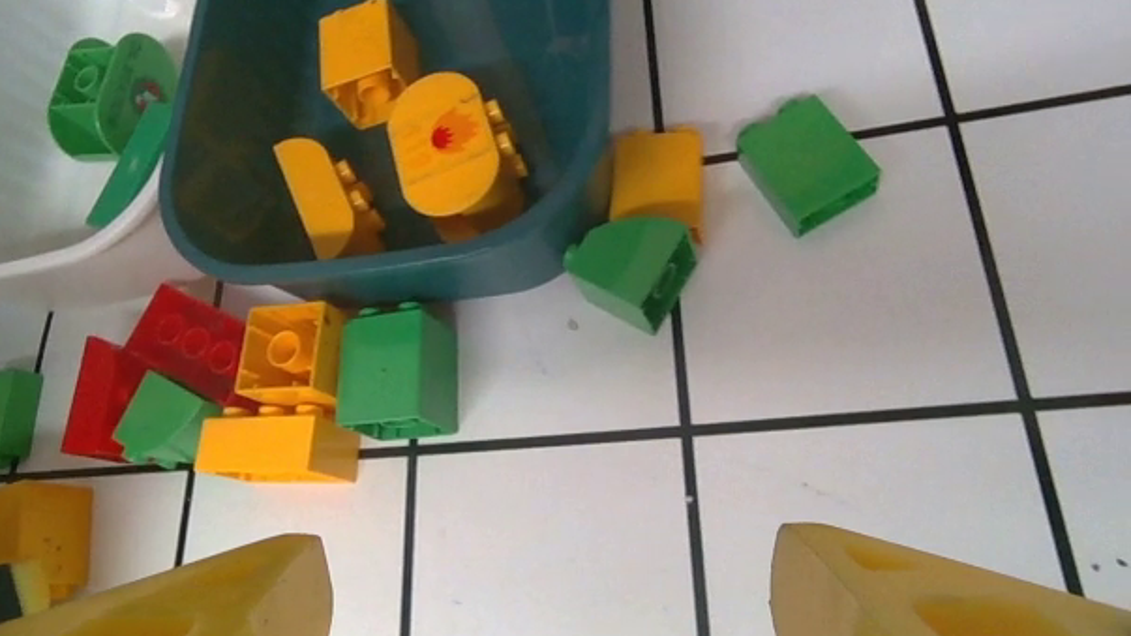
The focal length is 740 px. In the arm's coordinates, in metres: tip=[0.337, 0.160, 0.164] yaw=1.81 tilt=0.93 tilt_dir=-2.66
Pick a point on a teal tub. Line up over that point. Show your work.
Teal tub: at (475, 17)
Spot straight below the gripper: (701, 605)
Error right in the picture: about -0.071 m
Error up in the picture: about 0.245 m
Picture right, in the arm's axes = (cos(yaw), sin(yaw)) = (cos(1.81), sin(1.81)) = (-0.237, 0.972)
Picture up, in the arm's axes = (-sin(yaw), cos(yaw)) = (-0.972, -0.237)
Move = error right * picture right + error up * picture up = -0.071 * (-0.237, 0.972) + 0.245 * (-0.972, -0.237) = (-0.221, -0.127) m
Target = tip + move = (0.337, 0.160) + (-0.221, -0.127) = (0.116, 0.033) m
Length of the move = sqrt((-0.221)^2 + (-0.127)^2) = 0.255 m
Lined up to begin with (within 0.02 m)? 0.255 >= 0.02, so no
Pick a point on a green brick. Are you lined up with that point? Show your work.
Green brick: at (396, 370)
Spot straight below the gripper: (701, 605)
Error right in the picture: about -0.089 m
Error up in the picture: about 0.075 m
Picture right, in the arm's axes = (cos(yaw), sin(yaw)) = (cos(1.81), sin(1.81)) = (-0.237, 0.972)
Picture up, in the arm's axes = (-sin(yaw), cos(yaw)) = (-0.972, -0.237)
Move = error right * picture right + error up * picture up = -0.089 * (-0.237, 0.972) + 0.075 * (-0.972, -0.237) = (-0.052, -0.104) m
Target = tip + move = (0.337, 0.160) + (-0.052, -0.104) = (0.285, 0.056) m
Length of the move = sqrt((-0.052)^2 + (-0.104)^2) = 0.116 m
Lined up (within 0.02 m)? 0.116 >= 0.02, so no
